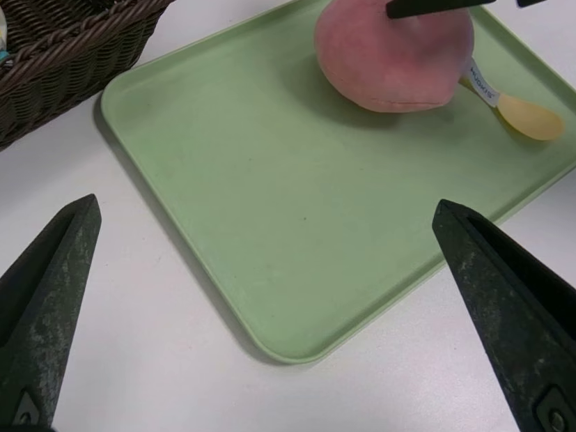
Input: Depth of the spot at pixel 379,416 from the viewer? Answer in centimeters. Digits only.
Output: 30.0
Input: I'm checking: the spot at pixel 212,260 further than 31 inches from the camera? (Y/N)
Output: N
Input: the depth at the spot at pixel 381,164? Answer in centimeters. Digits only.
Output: 38.3
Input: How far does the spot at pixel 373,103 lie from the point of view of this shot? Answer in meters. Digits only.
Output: 0.365
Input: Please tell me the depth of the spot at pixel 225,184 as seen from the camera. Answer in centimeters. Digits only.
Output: 34.6
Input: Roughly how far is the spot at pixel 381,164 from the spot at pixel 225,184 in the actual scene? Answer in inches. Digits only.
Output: 5.2
